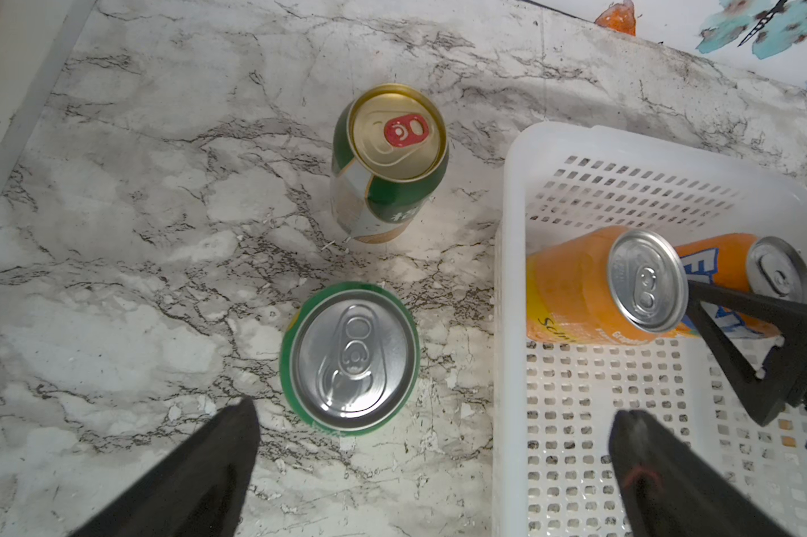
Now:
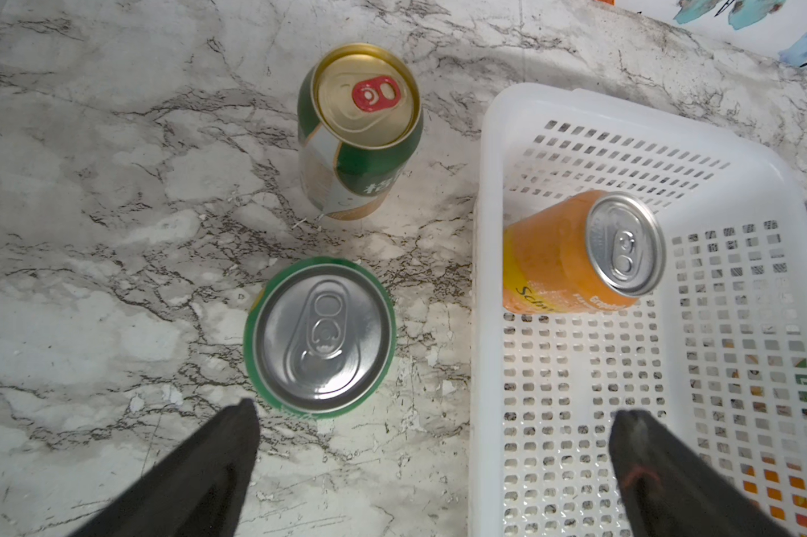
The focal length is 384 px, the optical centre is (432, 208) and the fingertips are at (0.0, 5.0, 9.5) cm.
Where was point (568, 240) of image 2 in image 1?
[589, 276]
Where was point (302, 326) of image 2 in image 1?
[334, 347]
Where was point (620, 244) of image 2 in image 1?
[641, 280]
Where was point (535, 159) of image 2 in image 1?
[556, 190]
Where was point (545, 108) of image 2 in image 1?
[565, 145]
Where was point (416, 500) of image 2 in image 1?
[433, 521]
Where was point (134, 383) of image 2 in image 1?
[173, 392]
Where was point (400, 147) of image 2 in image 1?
[427, 179]
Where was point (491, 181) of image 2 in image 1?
[513, 214]
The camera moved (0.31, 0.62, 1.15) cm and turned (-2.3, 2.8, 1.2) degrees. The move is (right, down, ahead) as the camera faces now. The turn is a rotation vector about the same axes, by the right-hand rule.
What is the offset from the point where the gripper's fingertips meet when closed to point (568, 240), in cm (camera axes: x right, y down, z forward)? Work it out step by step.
In image 1: (589, 276)
Lens distortion: small, but non-square pixels can throw off triangulation
Depth ~ 20.6 cm
Right of the camera ~ 7.2 cm
Down from the camera ~ 1.6 cm
Offset = (right, down, depth) - fingertips = (7.2, 1.6, 20.6) - (0.0, 5.0, 9.5) = (7.2, -3.4, 11.1) cm
Would the fingertips close on that exact spot? no
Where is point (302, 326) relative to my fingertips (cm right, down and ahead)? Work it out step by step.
In image 1: (334, 347)
Lens distortion: small
With the camera's turn undone = (334, 347) rotated by (2.3, -2.8, -1.2) degrees = (318, 334)
Parallax in x = 318 - 302 = 16 px
Pixels from centre = 318 - 432 = -114 px
Depth = (focal length * move right - pixels from centre * move ahead) / parallax = (384 * 0.31 - (-114) * 1.15) / 16 = (119.04 - (-131.1)) / 16 = 250.14 / 16 = 15.6 cm
Right of the camera ~ -5.3 cm
Down from the camera ~ 4.5 cm
Offset = (right, down, depth) - fingertips = (-5.3, 4.5, 15.6) - (0.0, 5.0, 9.5) = (-5.3, -0.5, 6.1) cm
Would the fingertips close on that exact spot? no
